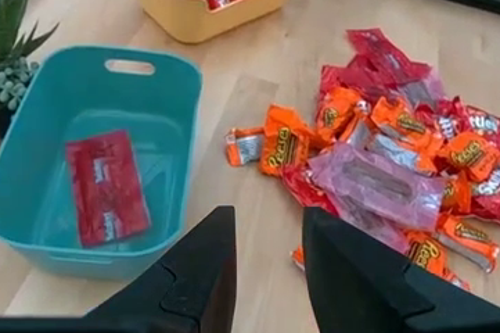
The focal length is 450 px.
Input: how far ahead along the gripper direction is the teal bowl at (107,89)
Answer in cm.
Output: 34.7
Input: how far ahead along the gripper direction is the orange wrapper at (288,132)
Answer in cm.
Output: 31.8
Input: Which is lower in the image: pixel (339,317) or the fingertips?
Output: pixel (339,317)
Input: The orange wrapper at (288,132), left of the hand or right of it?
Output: right
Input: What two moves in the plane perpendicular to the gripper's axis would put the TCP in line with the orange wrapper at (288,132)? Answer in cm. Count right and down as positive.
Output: (4.0, 7.7)
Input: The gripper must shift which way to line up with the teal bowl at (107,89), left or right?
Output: left
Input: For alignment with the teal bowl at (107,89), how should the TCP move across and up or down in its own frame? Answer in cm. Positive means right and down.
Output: (-14.0, 4.2)
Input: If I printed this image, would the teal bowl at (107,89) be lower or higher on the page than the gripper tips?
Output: higher
